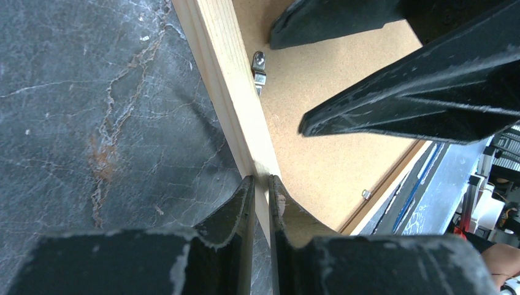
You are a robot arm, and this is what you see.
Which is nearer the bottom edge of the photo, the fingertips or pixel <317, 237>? Pixel <317, 237> is closer to the bottom edge than the fingertips.
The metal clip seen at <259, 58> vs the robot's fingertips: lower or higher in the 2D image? In the 2D image, the metal clip seen at <259, 58> appears higher than the robot's fingertips.
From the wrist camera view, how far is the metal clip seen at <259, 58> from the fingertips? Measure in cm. About 6.6 centimetres straight-line.
